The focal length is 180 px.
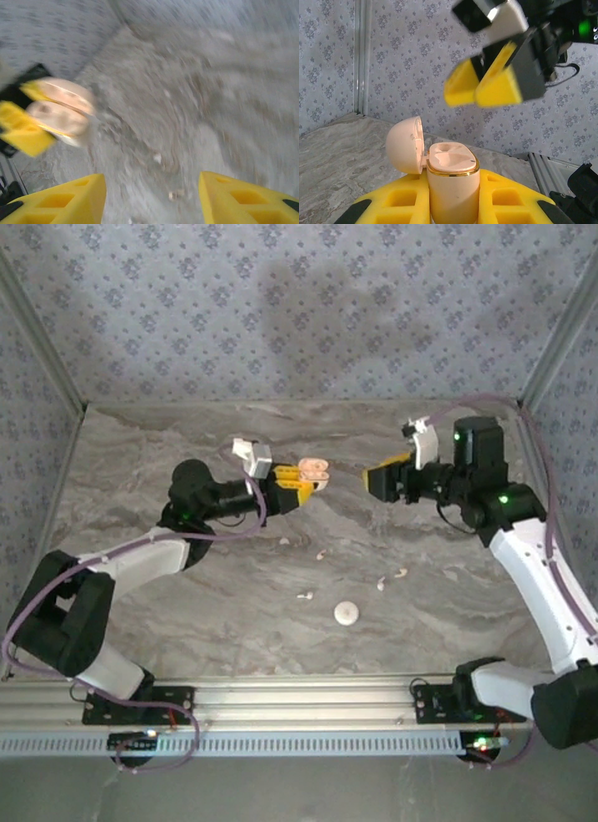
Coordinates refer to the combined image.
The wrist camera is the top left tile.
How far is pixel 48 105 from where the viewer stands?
152mm

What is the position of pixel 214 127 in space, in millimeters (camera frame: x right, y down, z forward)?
(140, 34, 397)

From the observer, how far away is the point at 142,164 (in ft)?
1.378

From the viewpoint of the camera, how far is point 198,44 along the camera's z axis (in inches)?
21.76

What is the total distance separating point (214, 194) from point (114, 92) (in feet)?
1.810

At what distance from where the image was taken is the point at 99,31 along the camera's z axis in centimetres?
79.0

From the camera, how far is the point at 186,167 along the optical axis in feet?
1.233

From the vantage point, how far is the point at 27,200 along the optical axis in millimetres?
65

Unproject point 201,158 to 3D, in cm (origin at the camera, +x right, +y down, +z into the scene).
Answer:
(10.5, 9.6, 37.2)

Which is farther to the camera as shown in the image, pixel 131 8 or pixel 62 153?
pixel 131 8

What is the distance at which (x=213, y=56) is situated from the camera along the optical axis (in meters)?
0.504

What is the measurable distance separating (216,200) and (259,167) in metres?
0.310

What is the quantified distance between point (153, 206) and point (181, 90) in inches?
11.22

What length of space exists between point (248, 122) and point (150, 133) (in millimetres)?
219

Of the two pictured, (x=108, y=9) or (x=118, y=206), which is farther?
(x=108, y=9)

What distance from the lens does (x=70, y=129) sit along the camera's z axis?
14.2 cm

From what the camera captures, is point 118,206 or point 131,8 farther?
point 131,8
